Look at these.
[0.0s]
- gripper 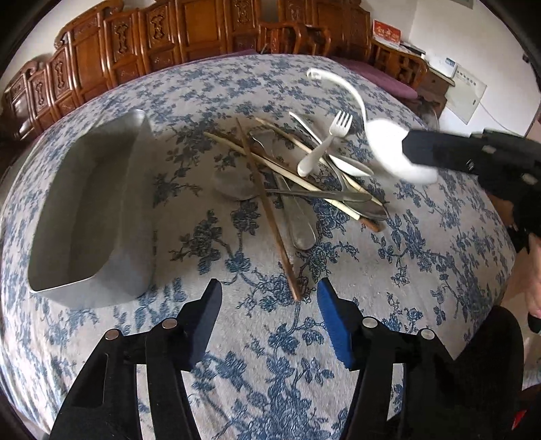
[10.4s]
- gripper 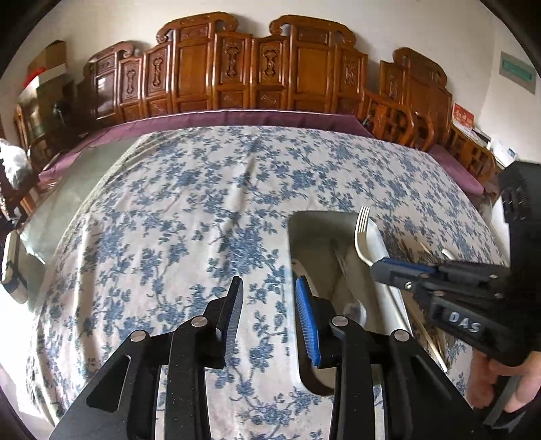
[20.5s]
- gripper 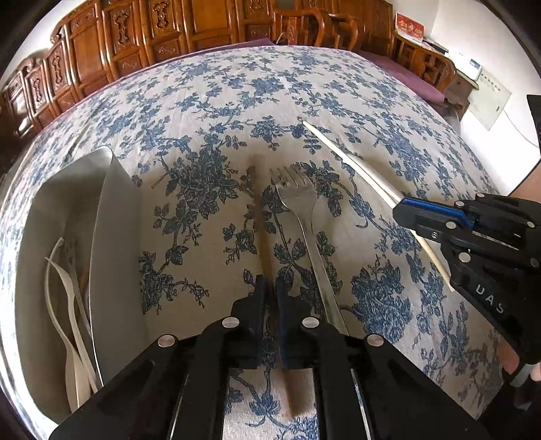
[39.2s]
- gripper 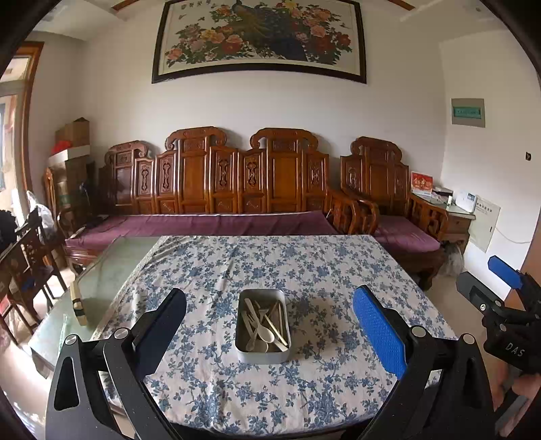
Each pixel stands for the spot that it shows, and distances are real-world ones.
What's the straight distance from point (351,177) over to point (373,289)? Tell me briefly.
About 1.178 meters.
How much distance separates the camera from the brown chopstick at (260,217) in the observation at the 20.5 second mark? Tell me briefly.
0.153 meters or so.
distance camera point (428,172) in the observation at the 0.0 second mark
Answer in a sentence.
It's roughly 0.092 meters from the lens.
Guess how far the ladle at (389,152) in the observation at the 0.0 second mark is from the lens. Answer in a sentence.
Its depth is about 0.102 meters.
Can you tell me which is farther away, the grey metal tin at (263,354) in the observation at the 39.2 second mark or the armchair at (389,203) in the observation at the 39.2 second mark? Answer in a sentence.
That would be the armchair.
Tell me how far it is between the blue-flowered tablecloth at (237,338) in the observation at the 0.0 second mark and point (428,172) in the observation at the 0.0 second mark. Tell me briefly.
Straight line: 0.161 meters.
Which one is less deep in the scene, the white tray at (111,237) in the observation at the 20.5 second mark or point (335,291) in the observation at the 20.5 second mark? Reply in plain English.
Going with the white tray at (111,237) in the observation at the 20.5 second mark.
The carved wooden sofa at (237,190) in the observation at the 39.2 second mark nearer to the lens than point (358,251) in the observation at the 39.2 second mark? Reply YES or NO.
NO.
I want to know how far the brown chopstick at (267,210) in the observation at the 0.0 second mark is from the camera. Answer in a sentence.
The depth is 0.179 meters.
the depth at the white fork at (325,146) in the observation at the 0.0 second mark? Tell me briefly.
Somewhere near 0.211 meters.
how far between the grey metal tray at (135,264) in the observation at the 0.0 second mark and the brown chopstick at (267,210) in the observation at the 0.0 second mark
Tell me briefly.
Roughly 0.115 meters in a straight line.
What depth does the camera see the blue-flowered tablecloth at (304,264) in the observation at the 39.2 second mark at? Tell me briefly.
0.772 meters, roughly.
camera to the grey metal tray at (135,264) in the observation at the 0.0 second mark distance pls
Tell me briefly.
Around 0.117 meters.
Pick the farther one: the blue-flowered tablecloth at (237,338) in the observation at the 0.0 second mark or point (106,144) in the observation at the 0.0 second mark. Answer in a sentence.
Point (106,144) in the observation at the 0.0 second mark lies farther out.
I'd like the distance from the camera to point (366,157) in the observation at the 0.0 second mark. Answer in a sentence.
The camera is 0.227 meters from point (366,157) in the observation at the 0.0 second mark.
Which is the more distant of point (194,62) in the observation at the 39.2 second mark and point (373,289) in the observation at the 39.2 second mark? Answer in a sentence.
My answer is point (194,62) in the observation at the 39.2 second mark.
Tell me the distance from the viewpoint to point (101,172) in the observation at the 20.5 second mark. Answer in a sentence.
It's roughly 0.134 meters from the lens.
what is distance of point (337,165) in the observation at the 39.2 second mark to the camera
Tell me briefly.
1.604 meters.
